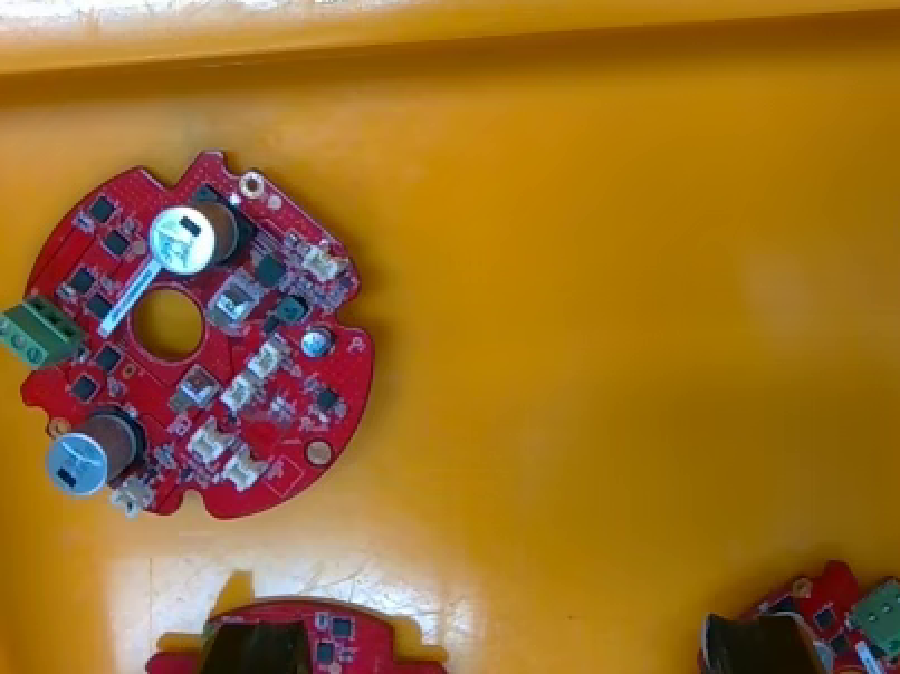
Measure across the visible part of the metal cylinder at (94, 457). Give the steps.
Real size ≈ 1.5 cm
Opposite edges: (77, 430), (111, 482)
Size in the image = √((111 − 77)² + (482 − 430)²) = 62 px
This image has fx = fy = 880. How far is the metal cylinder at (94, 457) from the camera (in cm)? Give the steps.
Distance = focal length × real size / size in the image = 880 × 1.5 / 62 = 21.3 cm
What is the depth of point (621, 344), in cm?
23.4
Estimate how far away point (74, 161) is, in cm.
21.7
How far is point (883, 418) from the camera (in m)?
0.24
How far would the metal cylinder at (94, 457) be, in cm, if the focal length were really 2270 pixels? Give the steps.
Distance = focal length × real size / size in the image = 2270 × 1.5 / 62 = 54.9 cm
